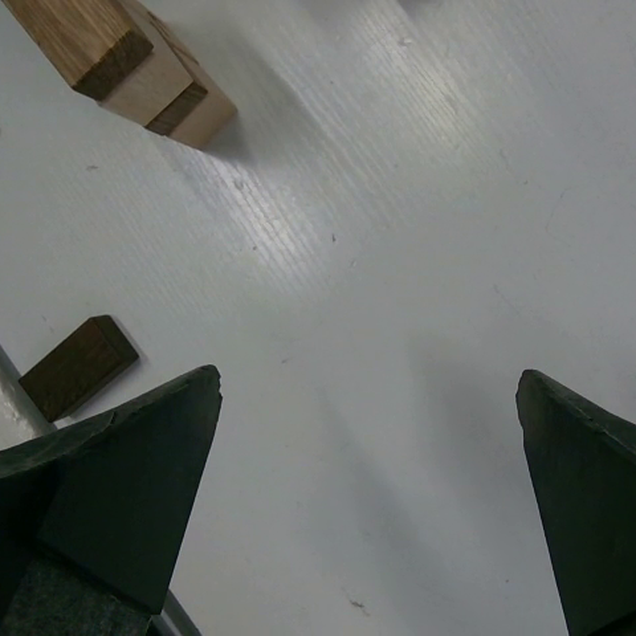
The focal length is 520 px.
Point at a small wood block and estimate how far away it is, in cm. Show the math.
Pixel: (88, 361)
Endpoints: (35, 403), (121, 332)
Size in pixels = sqrt((121 - 35)^2 + (403 - 332)^2) = 112 px
Actual size ≈ 6.2 cm
Distance = focal length * actual size / size in pixels = 520 * 6.2 / 112 = 28.8 cm
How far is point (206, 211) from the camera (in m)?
0.27
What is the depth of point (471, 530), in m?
0.27
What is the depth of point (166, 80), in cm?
20.5
